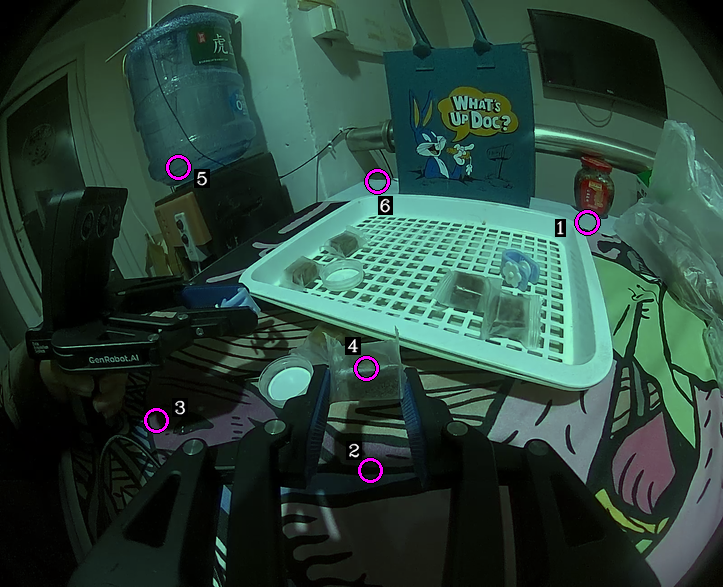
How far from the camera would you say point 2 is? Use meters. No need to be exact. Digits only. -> 0.13
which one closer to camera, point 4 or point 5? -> point 4
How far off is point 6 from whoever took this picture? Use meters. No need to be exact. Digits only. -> 0.63
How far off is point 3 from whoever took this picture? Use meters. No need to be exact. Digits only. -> 0.17
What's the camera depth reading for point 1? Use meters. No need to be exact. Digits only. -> 0.33
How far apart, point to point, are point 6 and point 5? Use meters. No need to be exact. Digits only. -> 0.45
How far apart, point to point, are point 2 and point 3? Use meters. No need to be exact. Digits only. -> 0.18
